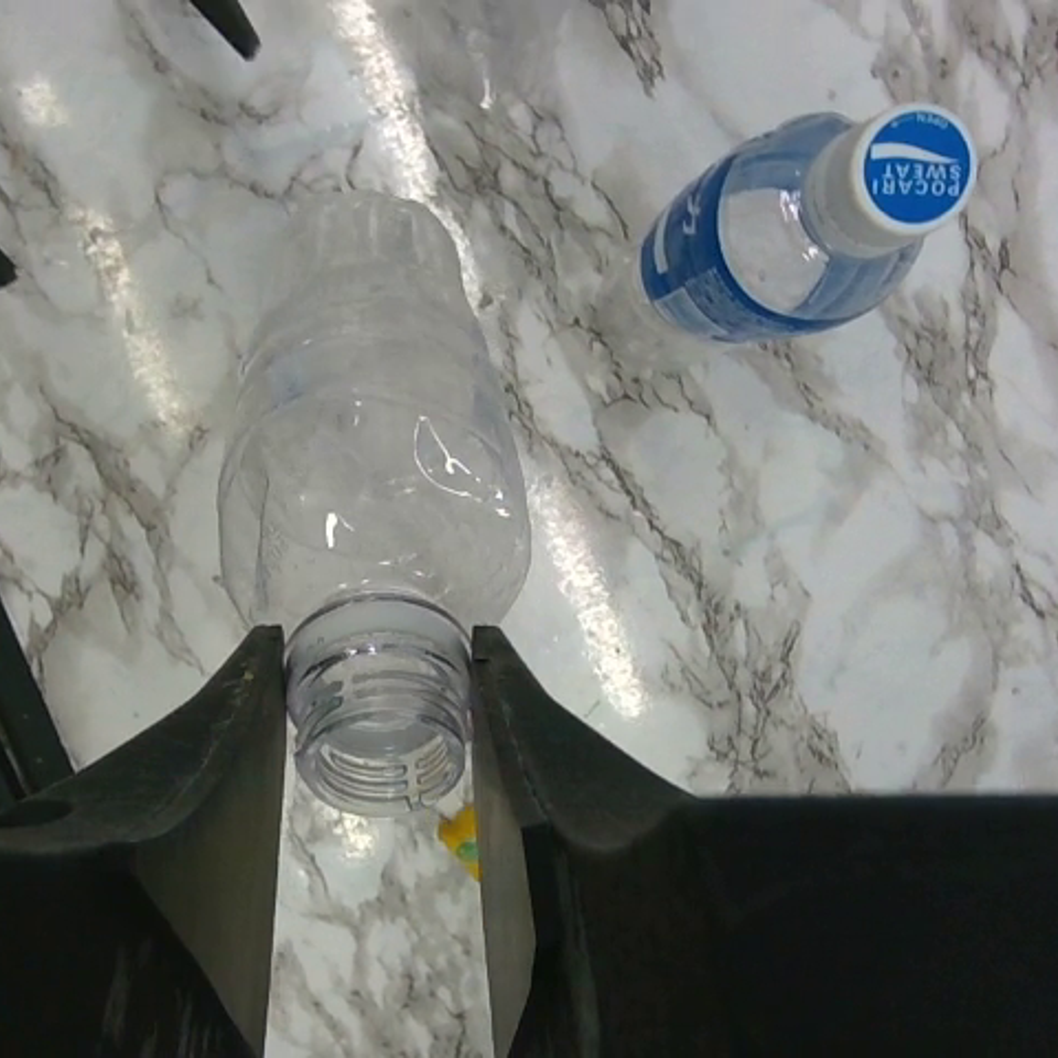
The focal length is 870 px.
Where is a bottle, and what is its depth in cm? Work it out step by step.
Pixel: (801, 230)
Edges: (747, 144), (833, 326)
Span in pixels = √((833 − 747)² + (326 − 144)²) = 201 px
Physical span ≈ 5.6 cm
Depth = focal length × physical span / span in pixels = 870 × 5.6 / 201 = 24.2 cm
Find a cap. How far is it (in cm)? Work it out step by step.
Pixel: (893, 177)
Edges: (866, 123), (916, 236)
Span in pixels = √((916 − 866)² + (236 − 123)²) = 124 px
Physical span ≈ 2.8 cm
Depth = focal length × physical span / span in pixels = 870 × 2.8 / 124 = 19.6 cm
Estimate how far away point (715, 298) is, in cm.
25.7
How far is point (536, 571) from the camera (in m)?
0.42
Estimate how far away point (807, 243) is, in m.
0.22
